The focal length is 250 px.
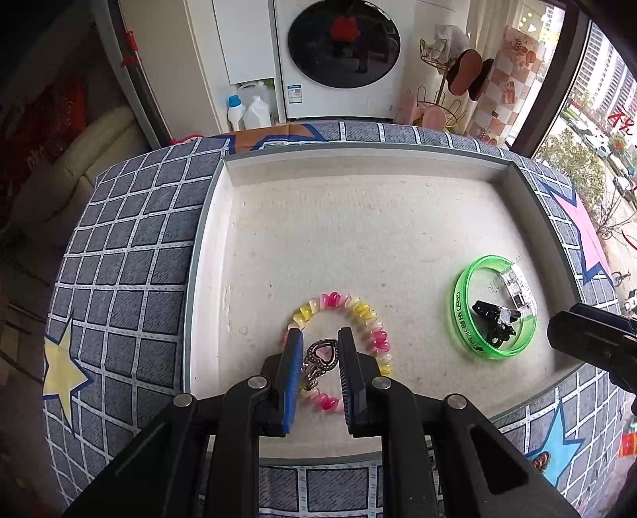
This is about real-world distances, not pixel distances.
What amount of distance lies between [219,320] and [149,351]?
6.8 cm

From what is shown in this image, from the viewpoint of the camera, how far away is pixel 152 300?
163mm

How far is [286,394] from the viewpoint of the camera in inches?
3.00

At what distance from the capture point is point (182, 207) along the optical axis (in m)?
0.203

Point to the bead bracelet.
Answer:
[346, 307]

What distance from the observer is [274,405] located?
73mm

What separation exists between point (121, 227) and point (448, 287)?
314 mm

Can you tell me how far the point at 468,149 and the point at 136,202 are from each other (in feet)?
1.306

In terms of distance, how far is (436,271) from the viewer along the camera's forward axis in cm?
16.5

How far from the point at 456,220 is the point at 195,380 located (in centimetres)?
22.6

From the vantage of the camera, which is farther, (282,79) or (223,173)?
(282,79)

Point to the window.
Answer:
(589,132)

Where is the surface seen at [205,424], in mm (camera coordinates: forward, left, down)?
(63, 38, 50)

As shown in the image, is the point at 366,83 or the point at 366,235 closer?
the point at 366,235

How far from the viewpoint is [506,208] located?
0.638ft

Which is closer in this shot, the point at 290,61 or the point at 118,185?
the point at 118,185

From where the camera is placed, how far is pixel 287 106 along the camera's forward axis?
1.070 metres

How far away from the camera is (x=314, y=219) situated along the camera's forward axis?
187mm

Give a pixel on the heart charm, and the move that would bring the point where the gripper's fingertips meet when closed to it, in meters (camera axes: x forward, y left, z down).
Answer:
(323, 354), offset (0.009, -0.002, 0.013)

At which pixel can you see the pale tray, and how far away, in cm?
(358, 247), 17.5 cm

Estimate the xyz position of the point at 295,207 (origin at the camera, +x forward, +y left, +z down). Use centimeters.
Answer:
(19.3, 2.1, -5.3)
